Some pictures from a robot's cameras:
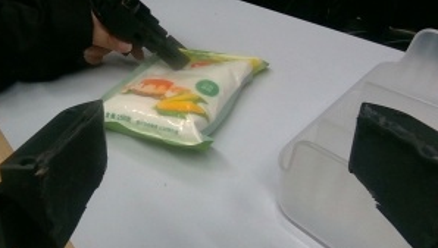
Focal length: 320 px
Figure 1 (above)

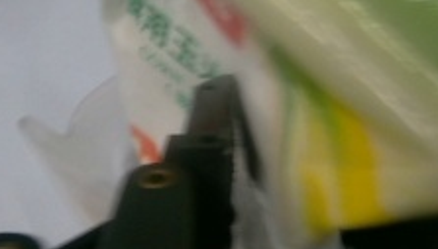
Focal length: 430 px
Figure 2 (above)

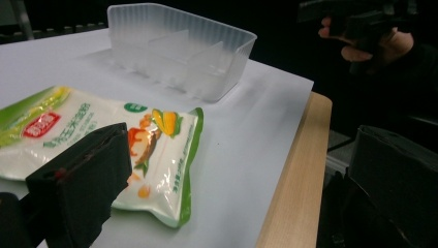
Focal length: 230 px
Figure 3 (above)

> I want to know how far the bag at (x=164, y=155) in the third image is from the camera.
0.214 m
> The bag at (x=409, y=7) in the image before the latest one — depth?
0.059 m
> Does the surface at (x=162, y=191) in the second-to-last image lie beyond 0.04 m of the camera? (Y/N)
Y
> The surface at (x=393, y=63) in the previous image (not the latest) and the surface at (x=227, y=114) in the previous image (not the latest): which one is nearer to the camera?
the surface at (x=393, y=63) in the previous image (not the latest)
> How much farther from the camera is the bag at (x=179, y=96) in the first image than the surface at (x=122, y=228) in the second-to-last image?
0.253 m
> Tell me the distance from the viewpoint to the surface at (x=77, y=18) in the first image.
0.358 m
